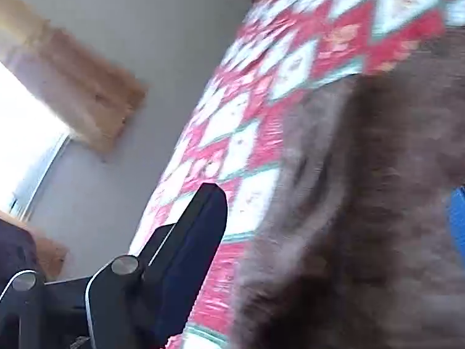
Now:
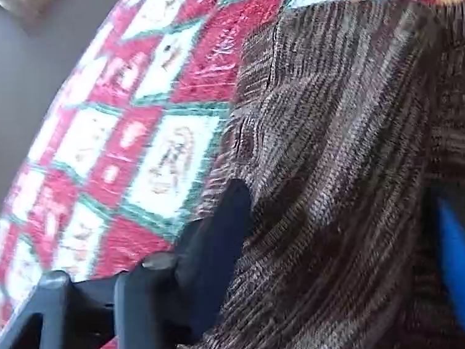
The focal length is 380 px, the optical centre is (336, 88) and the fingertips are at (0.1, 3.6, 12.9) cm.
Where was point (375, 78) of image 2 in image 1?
[333, 122]
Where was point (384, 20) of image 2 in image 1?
[341, 87]
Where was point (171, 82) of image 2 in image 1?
[245, 161]
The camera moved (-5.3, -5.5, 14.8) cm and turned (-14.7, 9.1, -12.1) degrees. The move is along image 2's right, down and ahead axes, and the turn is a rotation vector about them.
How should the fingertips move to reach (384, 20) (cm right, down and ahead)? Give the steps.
In image 1: (341, 87)
Lens distortion: small
Corrected for the turn = (341, 87) rotated by (14.7, -9.1, 12.1) degrees = (290, -18)
Shift in x = 290 − 384 = -94 px
Pixels from centre = 290 − 336 = -46 px
Depth = (focal length × move right − pixels from centre × move ahead) ÷ shift = (380 × (-5.3) − (-46) × 14.8) ÷ (-94) = (-2014 − (-680.8)) ÷ (-94) = -1333.2 ÷ (-94) = 14.2 cm
Right of the camera = (x − centre x) × depth ÷ focal length = (384 − 336) × 14.2 ÷ 380 = 1.8 cm
Down from the camera = (y − centre y) × depth ÷ focal length = (20 − 88) × 14.2 ÷ 380 = -2.5 cm
From the fingertips = (right, down, depth) − fingertips = (1.8, -2.5, 14.2) − (0.1, 3.6, 12.9) = (1.7, -6.1, 1.3) cm
Would closing now pinch that exact spot? no
